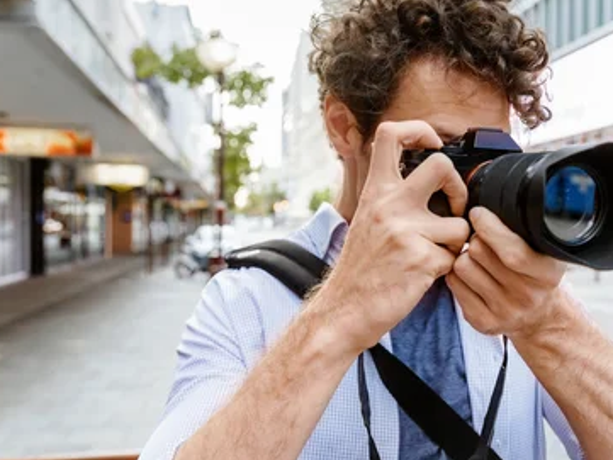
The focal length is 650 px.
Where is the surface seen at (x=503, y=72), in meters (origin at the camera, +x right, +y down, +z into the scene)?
(0.36, -0.29, 1.15)

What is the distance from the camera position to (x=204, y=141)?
152 feet

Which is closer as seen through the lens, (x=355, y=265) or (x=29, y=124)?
(x=355, y=265)

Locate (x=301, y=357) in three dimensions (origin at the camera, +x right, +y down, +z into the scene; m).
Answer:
(-0.01, 0.17, 0.86)

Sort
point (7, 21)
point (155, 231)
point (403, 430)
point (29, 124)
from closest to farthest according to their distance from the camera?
point (403, 430)
point (7, 21)
point (29, 124)
point (155, 231)

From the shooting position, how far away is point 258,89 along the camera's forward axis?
11755 millimetres

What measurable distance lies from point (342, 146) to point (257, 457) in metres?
0.60

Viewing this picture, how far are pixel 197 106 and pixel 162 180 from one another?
18742mm

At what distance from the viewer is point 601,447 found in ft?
3.40

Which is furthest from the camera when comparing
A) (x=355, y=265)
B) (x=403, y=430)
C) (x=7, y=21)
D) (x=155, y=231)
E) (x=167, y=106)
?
(x=155, y=231)

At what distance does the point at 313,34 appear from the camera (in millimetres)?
1489

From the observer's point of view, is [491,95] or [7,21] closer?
[491,95]

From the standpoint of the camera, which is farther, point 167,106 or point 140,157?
point 167,106

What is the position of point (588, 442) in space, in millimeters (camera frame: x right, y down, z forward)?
(468, 353, 1045)

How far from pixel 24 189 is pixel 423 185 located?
722 inches

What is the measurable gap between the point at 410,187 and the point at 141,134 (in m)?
13.0

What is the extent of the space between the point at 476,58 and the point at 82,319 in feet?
34.6

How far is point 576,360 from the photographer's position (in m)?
0.98

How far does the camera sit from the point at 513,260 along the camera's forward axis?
811 mm

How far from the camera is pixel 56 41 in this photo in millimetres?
6596

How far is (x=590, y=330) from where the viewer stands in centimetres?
98

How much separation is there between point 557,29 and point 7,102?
18992mm

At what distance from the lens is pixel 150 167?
2226cm
